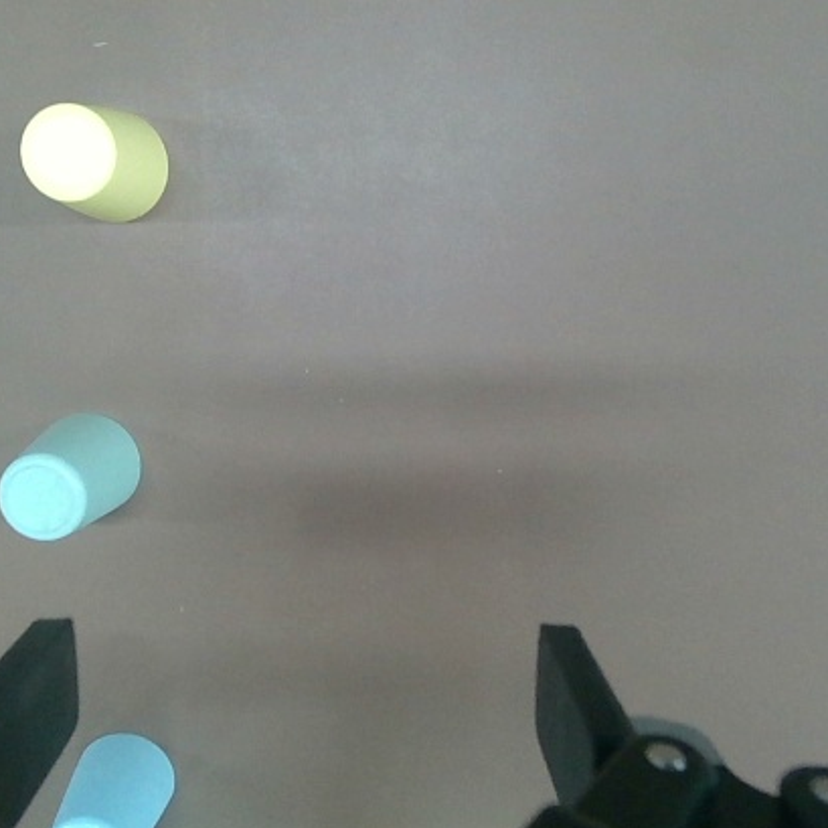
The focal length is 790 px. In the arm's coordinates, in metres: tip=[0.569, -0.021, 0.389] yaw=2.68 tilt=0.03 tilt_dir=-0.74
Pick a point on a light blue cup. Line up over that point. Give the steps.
Light blue cup: pixel (75, 474)
Spot straight below the gripper: (363, 382)
Error right in the image ~ -0.176 m
Error up in the image ~ -0.044 m
Image right, in the arm's axes = (cos(yaw), sin(yaw)) = (cos(2.68), sin(2.68)) = (-0.895, 0.445)
Image up, in the arm's axes = (-sin(yaw), cos(yaw)) = (-0.445, -0.895)
Move = error right * image right + error up * image up = -0.176 * (-0.895, 0.445) + (-0.044) * (-0.445, -0.895) = (0.177, -0.039) m
New position = tip + move = (0.569, -0.021) + (0.177, -0.039) = (0.746, -0.060) m
Length of the move = sqrt(0.177**2 + (-0.039)**2) = 0.181 m
Already lined up (within 0.02 m)? 0.181 >= 0.02, so no
